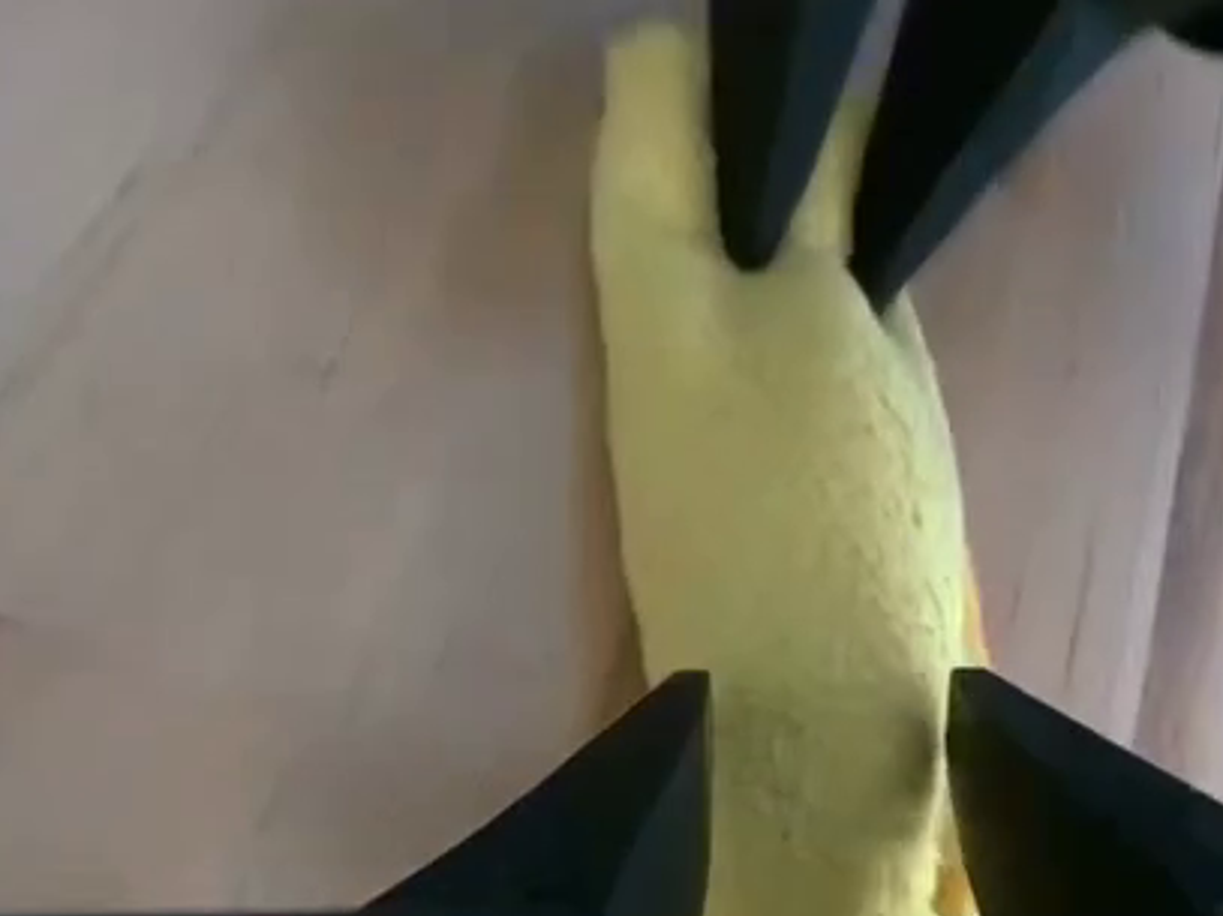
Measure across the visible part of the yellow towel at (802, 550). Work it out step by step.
Actual span ≈ 4.6 cm
Opposite edges: (626, 573), (963, 531)
Span in pixels = √((963 - 626)² + (573 - 531)²) = 340 px
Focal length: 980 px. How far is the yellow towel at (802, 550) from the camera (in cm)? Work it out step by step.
Distance = focal length · actual span / span in pixels = 980 · 4.6 / 340 = 13.3 cm
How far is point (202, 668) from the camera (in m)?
0.114
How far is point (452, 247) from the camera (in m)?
0.141
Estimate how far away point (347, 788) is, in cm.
11.7
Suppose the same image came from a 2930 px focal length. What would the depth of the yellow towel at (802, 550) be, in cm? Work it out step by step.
Distance = focal length · actual span / span in pixels = 2930 · 4.6 / 340 = 39.6 cm
